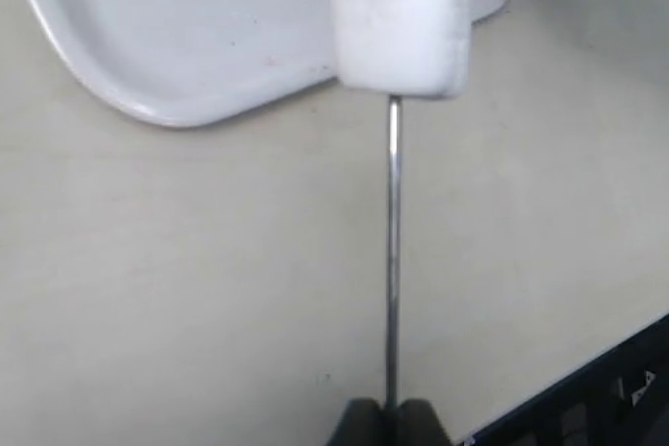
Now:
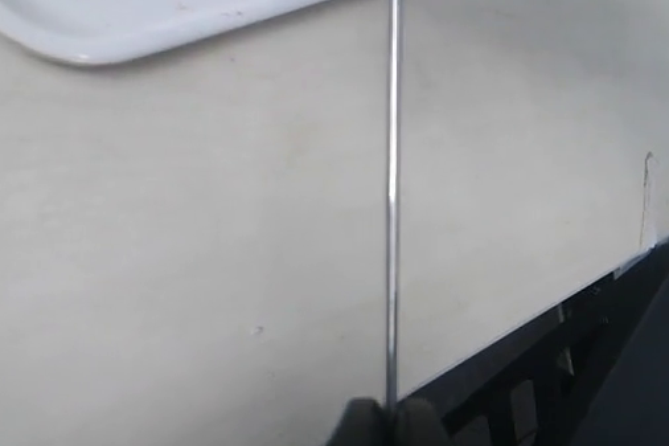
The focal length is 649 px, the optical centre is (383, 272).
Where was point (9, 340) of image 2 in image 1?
[98, 395]
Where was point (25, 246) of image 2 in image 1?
[115, 304]
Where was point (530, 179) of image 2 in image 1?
[600, 215]
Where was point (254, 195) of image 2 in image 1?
[327, 244]
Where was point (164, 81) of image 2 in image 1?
[249, 136]
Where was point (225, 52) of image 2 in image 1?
[307, 103]
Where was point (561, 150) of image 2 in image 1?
[633, 184]
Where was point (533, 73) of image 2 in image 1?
[610, 105]
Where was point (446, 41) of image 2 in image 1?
[523, 78]
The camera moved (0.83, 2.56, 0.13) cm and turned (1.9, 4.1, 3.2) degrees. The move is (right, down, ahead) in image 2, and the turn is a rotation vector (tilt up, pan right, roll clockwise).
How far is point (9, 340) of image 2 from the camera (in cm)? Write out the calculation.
Same point in image 1: (98, 395)
Lens distortion: small
Without the rotation = (98, 395) rotated by (-1.9, -4.1, -3.2) degrees = (47, 440)
Disparity in y = 440 - 340 = 100 px
Pixels from centre = 440 - 272 = 168 px
Depth = (focal length × move down - pixels from centre × move ahead) / disparity = (649 × 2.56 - 168 × 0.13) / 100 = (1661.44 - 21.84) / 100 = 1639.6 / 100 = 16.4 cm
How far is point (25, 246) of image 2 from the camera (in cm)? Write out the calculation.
Same point in image 1: (115, 304)
Lens distortion: small
Without the rotation = (115, 304) rotated by (-1.9, -4.1, -3.2) degrees = (61, 344)
Disparity in y = 344 - 246 = 98 px
Pixels from centre = 344 - 272 = 72 px
Depth = (focal length × move down - pixels from centre × move ahead) / disparity = (649 × 2.56 - 72 × 0.13) / 98 = (1661.44 - 9.36) / 98 = 1652.08 / 98 = 16.9 cm
